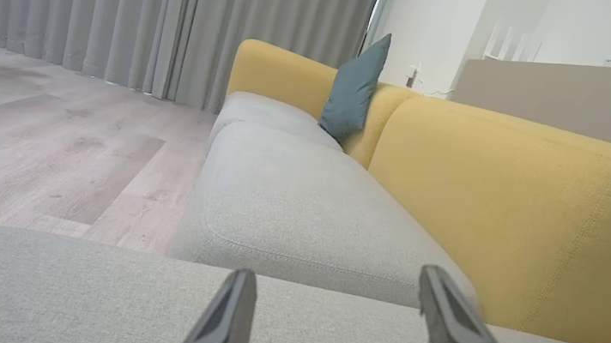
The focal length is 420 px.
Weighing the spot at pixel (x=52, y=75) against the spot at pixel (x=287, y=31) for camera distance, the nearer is the spot at pixel (x=52, y=75).
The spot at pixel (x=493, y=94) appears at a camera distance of 1.64 m.
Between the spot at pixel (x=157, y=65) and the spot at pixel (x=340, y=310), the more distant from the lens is the spot at pixel (x=157, y=65).
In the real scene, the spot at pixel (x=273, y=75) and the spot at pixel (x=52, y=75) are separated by 1.57 m, point to point.
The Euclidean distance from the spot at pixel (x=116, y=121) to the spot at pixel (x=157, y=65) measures 1.28 m.
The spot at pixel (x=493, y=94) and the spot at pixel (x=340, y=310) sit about 1.44 m from each other.
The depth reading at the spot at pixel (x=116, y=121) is 2.48 m.
